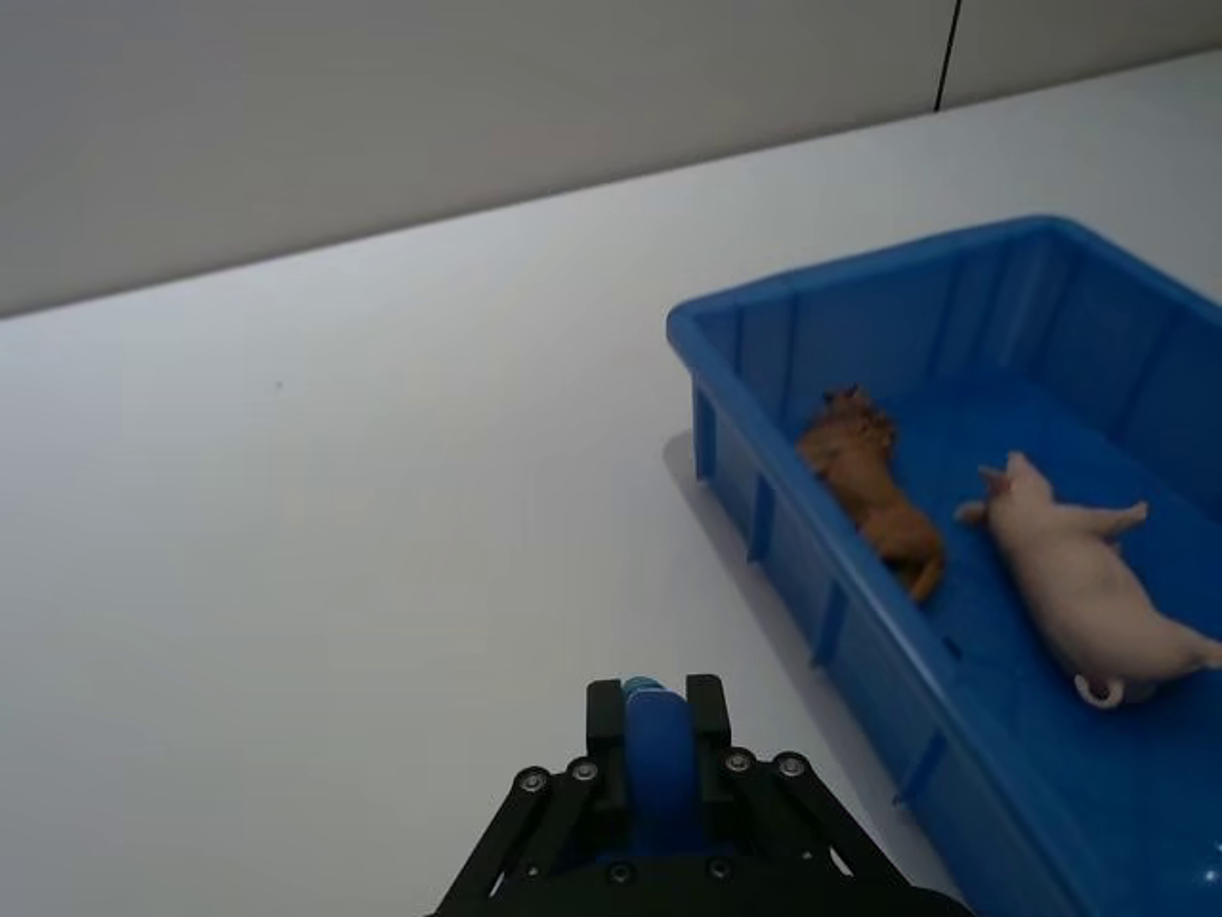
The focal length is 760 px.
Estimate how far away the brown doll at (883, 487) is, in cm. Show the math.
Actual size ≈ 7.3 cm
Edge pixels: (823, 409), (945, 568)
Size in pixels = √((945 − 823)² + (568 − 409)²) = 200 px
Depth = focal length × actual size ÷ size in pixels = 760 × 7.3 ÷ 200 = 27.7 cm
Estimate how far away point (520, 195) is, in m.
0.502
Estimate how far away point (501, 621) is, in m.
0.261
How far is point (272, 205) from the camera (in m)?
0.446
